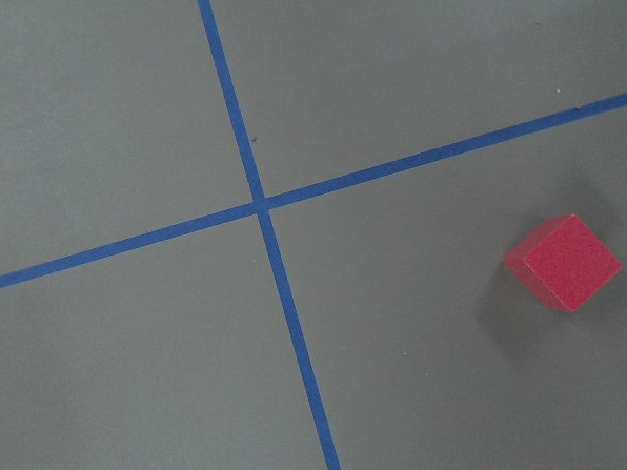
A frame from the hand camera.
1. Give the depth of pixel (43, 360) relative to the camera. In cm, please. A rough figure will do.
41
2. Could you tell me how far apart pixel (27, 381) and pixel (2, 238) really are? In cm, please. A rough figure will do.
12
3. At what distance from the camera does pixel (454, 95) appear? In cm, please. A rough figure will do.
40
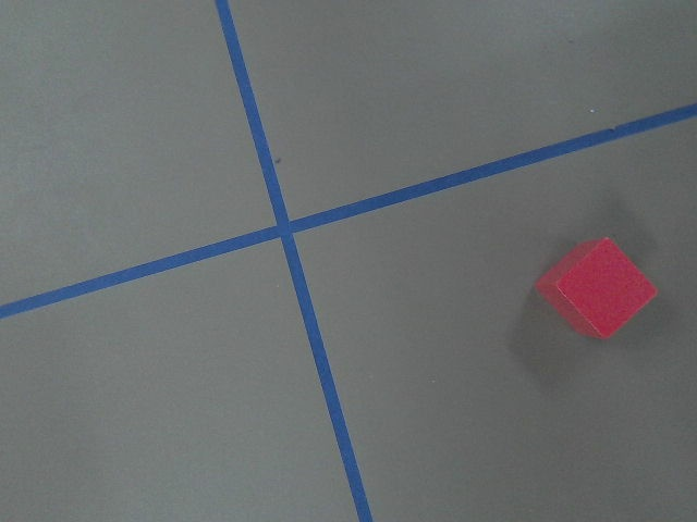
4. Give the depth of pixel (689, 170) relative to the camera. In cm, please. A rough figure will do.
39
5. Could you tell me how far apart pixel (316, 17) and pixel (210, 140) really are? In cm, please. A rough figure will do.
13
6. At what distance from the camera does pixel (608, 440) appear? In cm, please. A rough figure will do.
38
